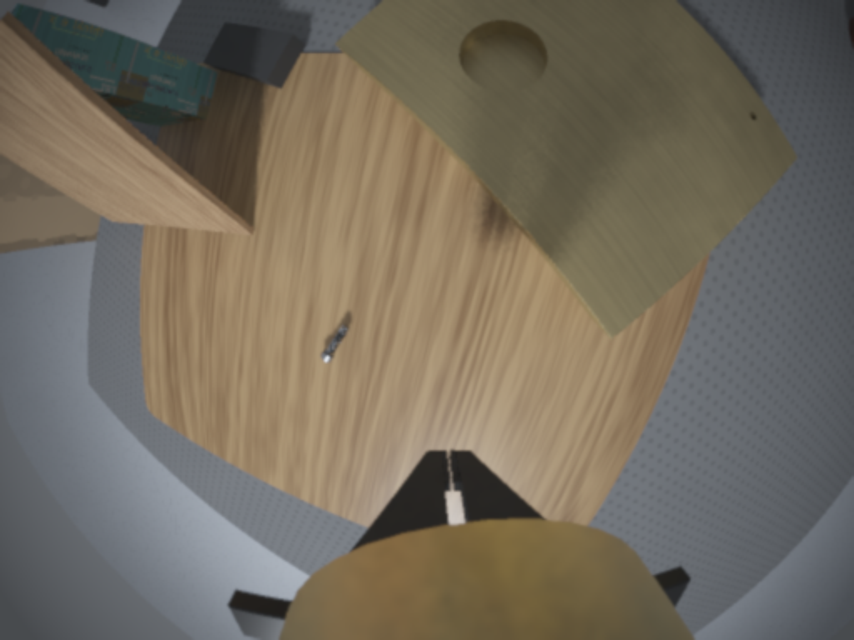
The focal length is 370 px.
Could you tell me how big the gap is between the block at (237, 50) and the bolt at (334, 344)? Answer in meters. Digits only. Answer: 0.151
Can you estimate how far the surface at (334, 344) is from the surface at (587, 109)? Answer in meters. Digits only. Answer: 0.174
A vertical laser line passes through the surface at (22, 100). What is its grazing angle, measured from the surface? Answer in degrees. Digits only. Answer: 25
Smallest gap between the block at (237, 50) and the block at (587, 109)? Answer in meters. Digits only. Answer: 0.047
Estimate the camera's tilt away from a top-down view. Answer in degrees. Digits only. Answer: 18
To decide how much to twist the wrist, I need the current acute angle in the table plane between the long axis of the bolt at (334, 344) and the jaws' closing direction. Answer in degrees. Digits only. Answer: 54
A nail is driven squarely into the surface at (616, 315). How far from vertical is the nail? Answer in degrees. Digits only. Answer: 0
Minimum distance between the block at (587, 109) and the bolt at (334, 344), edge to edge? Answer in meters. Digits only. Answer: 0.104
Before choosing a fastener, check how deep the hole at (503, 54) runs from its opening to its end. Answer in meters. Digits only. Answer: 0.012
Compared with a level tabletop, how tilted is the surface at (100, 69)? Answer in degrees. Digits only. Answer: 90
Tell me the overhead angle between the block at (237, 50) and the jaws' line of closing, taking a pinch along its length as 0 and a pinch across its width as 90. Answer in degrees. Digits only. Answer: 29
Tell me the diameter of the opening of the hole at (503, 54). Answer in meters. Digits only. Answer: 0.038
